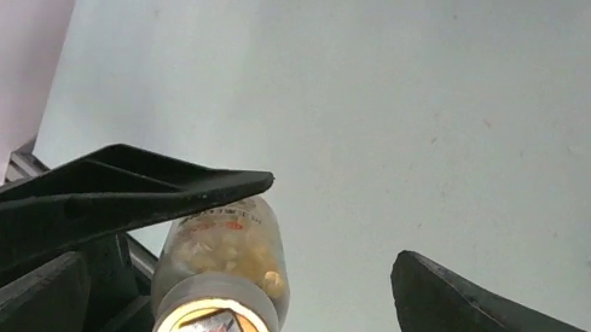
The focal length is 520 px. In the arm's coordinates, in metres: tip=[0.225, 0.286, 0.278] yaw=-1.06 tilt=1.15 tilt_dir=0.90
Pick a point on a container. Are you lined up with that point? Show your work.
Container: at (221, 293)
Going straight down, the gripper lands at: (496, 263)
Error right in the image ≈ -0.008 m
Error up in the image ≈ -0.009 m
Image right, in the arm's axes = (cos(yaw), sin(yaw)) = (cos(-1.06), sin(-1.06)) = (0.489, -0.872)
Image up, in the arm's axes = (-sin(yaw), cos(yaw)) = (0.872, 0.489)
Move = error right × image right + error up × image up = -0.008 × (0.489, -0.872) + (-0.009) × (0.872, 0.489) = (-0.012, 0.003) m
New position = tip + move = (0.225, 0.286) + (-0.012, 0.003) = (0.213, 0.289) m
Distance to move = √((-0.012)² + 0.003²) = 0.012 m
Lined up (within 0.02 m)? 0.012 < 0.02, so yes
